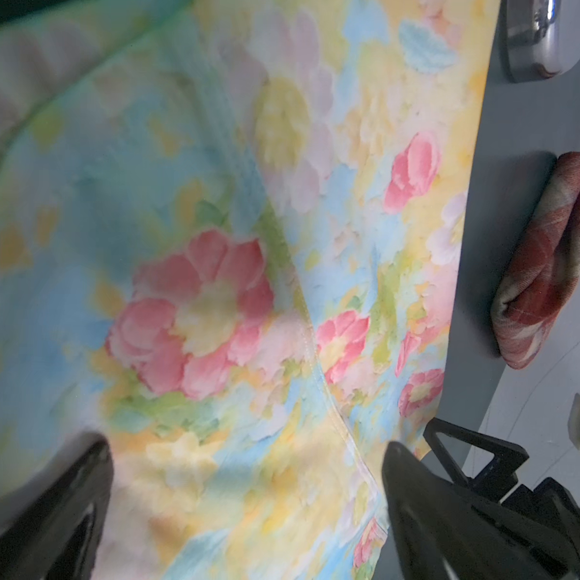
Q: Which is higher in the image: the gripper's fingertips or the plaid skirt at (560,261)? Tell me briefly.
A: In the image, the plaid skirt at (560,261) appears higher than the gripper's fingertips.
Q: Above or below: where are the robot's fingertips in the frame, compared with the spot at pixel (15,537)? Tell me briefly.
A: The robot's fingertips appear above the spot at pixel (15,537) in the frame.
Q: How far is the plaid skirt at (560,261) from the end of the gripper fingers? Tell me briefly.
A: approx 42.6 cm
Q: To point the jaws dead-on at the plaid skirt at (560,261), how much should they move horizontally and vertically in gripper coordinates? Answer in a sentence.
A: It's 33.6 cm to the right and 5.0 cm down.
